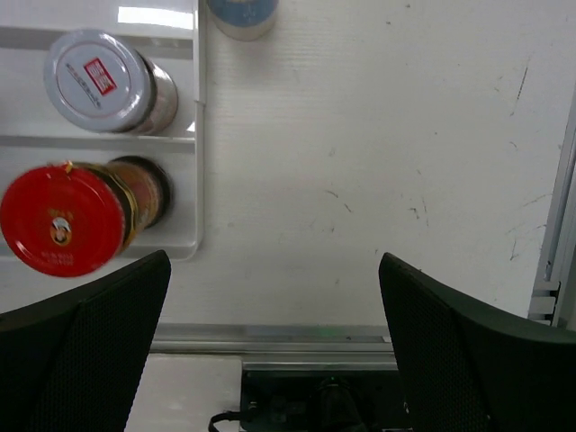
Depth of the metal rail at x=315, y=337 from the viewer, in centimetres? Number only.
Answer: 38.3
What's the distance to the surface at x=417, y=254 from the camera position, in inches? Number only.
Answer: 14.3
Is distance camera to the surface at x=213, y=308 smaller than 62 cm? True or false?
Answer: True
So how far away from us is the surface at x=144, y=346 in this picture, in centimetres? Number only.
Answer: 12.5
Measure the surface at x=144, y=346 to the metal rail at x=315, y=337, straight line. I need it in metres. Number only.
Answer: 0.283
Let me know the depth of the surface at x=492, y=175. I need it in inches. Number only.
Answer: 13.8
